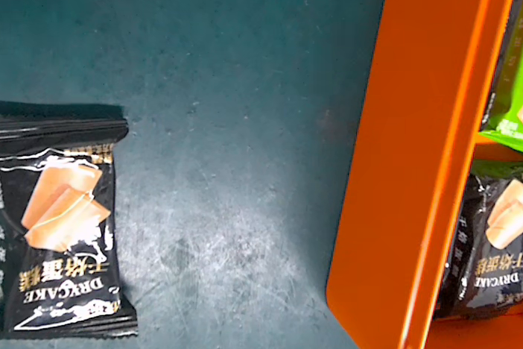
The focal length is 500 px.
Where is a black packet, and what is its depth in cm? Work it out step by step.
Location: (61, 287)
Edge pixels: (42, 118), (53, 337)
Apparent size = sqrt((53 - 42)**2 + (337 - 118)**2) = 219 px
Real size ~ 7.5 cm
Distance = focal length * real size / apparent size = 500 * 7.5 / 219 = 17.1 cm
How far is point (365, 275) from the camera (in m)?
0.203
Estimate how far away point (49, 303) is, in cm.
17.7
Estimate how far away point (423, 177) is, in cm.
17.5
